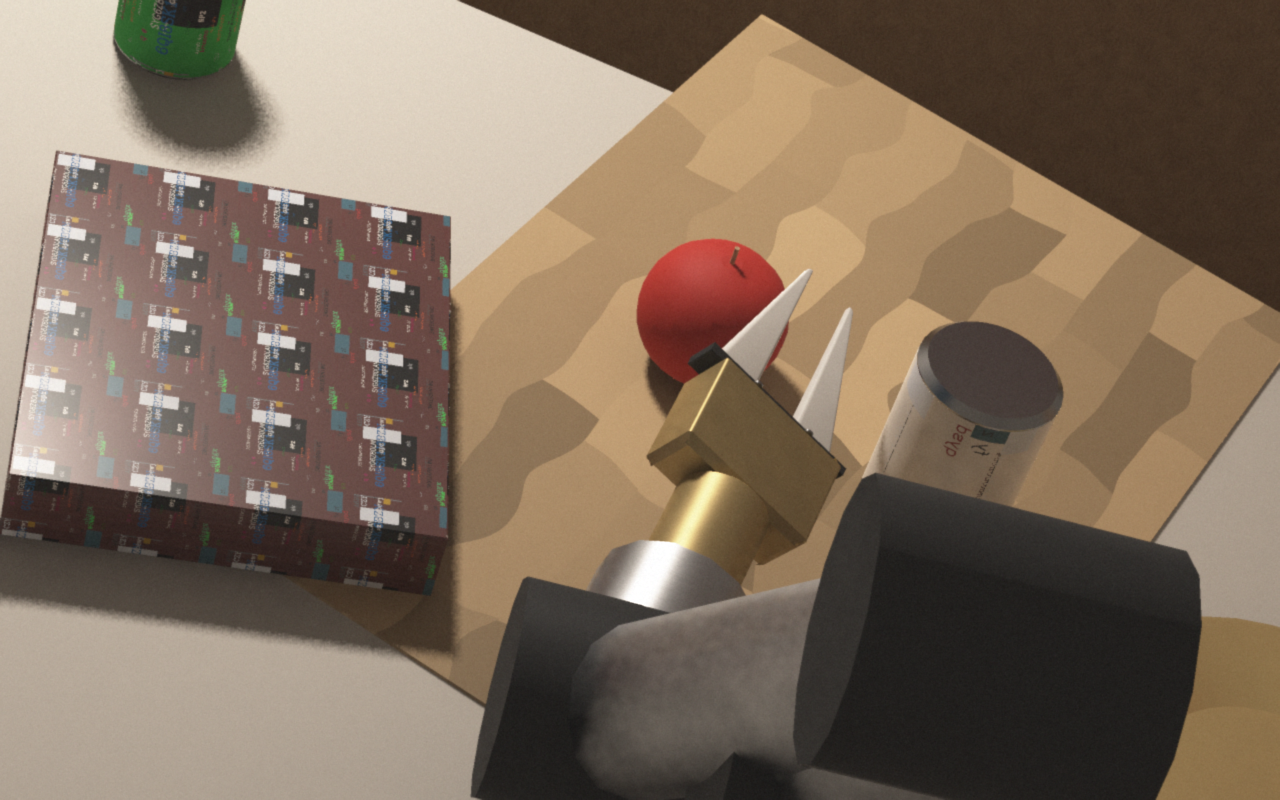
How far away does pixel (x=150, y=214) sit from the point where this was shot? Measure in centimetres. 156
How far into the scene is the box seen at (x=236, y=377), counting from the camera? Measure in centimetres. 149
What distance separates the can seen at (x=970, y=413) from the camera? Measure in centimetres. 150
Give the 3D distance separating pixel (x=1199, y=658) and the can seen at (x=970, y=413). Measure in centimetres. 18
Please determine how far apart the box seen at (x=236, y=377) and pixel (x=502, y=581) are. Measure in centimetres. 16
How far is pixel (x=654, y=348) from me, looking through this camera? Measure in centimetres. 160
